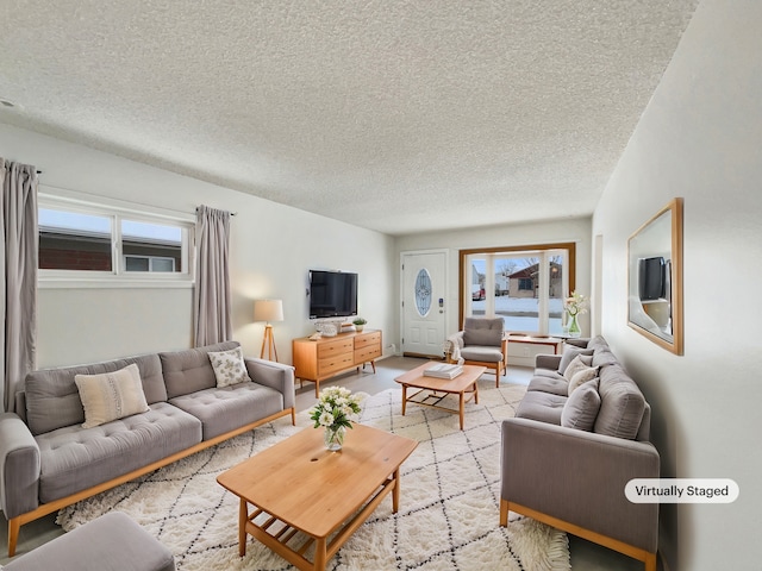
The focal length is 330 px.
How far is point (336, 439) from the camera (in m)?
2.082
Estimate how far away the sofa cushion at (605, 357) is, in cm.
279.9
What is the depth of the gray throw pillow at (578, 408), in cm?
186.9
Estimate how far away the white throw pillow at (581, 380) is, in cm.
251.0
